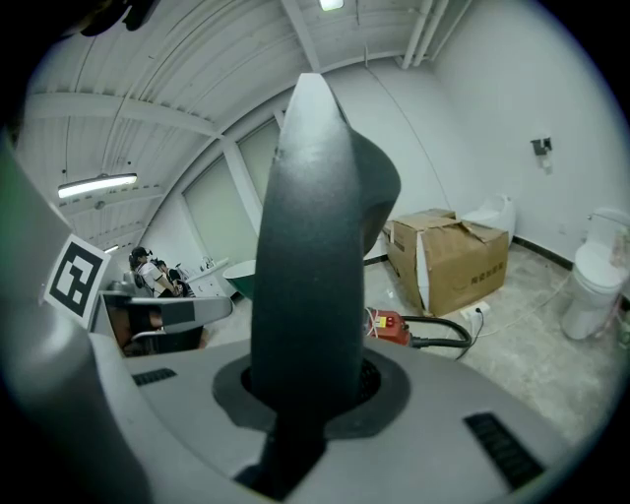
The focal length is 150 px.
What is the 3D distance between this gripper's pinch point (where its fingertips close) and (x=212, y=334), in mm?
2489

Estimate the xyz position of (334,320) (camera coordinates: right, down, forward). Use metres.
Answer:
(0.006, 0.023, 0.049)

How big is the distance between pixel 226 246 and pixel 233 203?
0.835 metres

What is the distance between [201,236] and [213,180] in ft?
3.947

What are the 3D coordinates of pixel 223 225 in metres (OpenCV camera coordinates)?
(-1.700, -0.517, 2.435)

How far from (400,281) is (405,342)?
1044mm

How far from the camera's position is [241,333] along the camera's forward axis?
161.6 centimetres

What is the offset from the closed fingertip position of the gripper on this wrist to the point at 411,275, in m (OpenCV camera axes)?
(0.653, 0.090, 0.799)

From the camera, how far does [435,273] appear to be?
2.485 ft

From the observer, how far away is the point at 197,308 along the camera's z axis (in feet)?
0.387

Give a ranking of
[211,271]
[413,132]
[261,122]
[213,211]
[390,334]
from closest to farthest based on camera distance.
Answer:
1. [390,334]
2. [413,132]
3. [261,122]
4. [211,271]
5. [213,211]

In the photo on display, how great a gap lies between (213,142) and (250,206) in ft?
4.454

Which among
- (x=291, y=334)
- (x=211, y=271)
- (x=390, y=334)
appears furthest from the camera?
(x=211, y=271)

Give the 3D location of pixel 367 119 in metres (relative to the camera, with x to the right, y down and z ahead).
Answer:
(0.622, -1.653, 1.401)

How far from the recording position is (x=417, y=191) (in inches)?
61.09

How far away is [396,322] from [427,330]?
0.526m

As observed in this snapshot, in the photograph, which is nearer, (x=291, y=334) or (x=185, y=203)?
(x=291, y=334)

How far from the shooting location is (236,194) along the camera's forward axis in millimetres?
2188

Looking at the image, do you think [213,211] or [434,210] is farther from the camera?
[213,211]

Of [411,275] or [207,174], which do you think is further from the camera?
[207,174]

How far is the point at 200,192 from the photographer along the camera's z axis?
7.672ft

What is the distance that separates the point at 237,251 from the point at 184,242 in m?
1.435

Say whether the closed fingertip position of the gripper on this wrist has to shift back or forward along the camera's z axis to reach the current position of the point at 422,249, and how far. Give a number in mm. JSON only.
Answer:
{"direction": "forward", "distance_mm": 661}

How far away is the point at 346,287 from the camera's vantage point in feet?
0.168

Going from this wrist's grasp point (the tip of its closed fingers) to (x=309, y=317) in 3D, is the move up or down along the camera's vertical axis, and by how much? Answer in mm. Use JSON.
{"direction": "up", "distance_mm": 31}

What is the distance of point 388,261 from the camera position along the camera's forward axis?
6.236 feet

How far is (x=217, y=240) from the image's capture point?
2.577m
